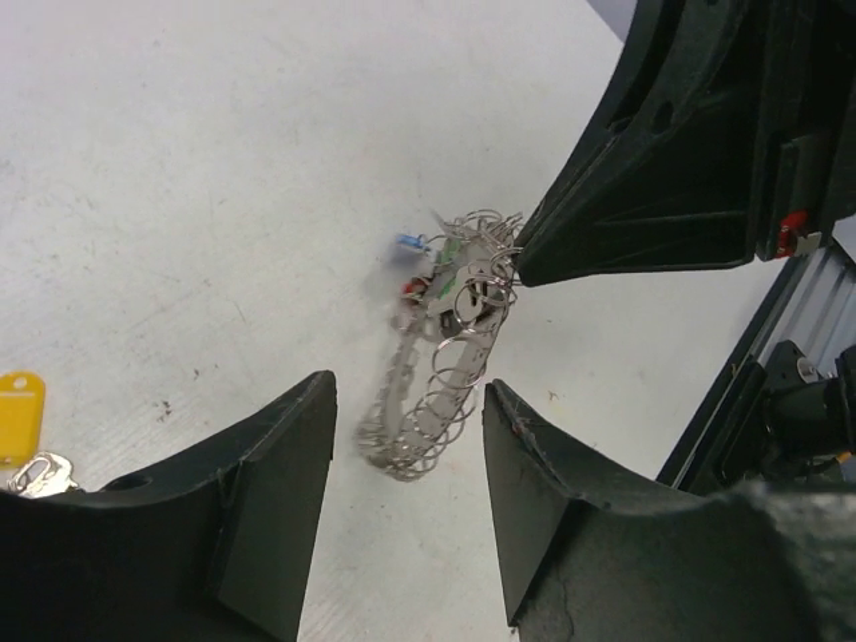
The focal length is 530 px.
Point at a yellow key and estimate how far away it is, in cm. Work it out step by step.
Pixel: (22, 388)
Opposite edges: (22, 372), (22, 464)
Size in pixels = 464 - 372 = 92 px
True size ≈ 4.7 cm
Depth = focal length * true size / size in pixels = 530 * 4.7 / 92 = 27.1 cm
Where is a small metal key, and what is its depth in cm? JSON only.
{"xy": [46, 475], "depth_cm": 25.7}
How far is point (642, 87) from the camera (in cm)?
15.8
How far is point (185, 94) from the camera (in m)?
0.362
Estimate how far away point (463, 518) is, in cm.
33.7
